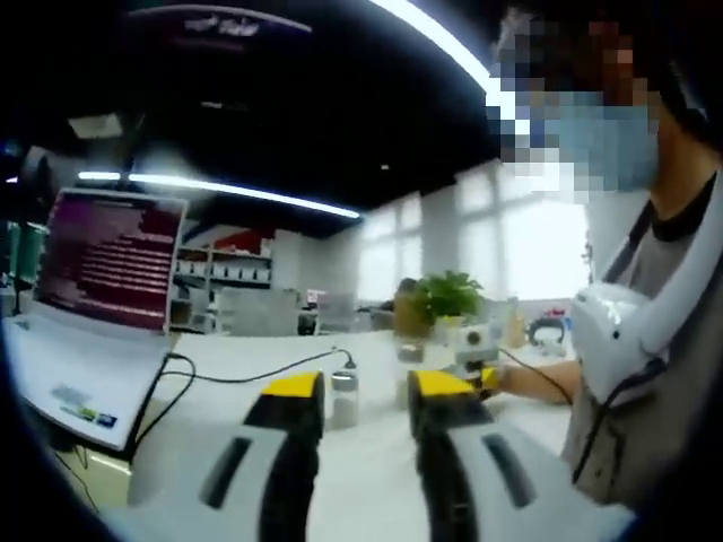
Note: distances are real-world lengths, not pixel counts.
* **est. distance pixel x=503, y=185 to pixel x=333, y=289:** 4.36 m.
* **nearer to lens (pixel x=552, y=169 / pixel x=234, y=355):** Pixel x=234, y=355.
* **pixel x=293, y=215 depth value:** 5.18 m.
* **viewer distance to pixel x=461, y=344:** 0.37 m.
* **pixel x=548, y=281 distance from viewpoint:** 1.96 m.
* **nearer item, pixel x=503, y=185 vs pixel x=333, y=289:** Pixel x=503, y=185.
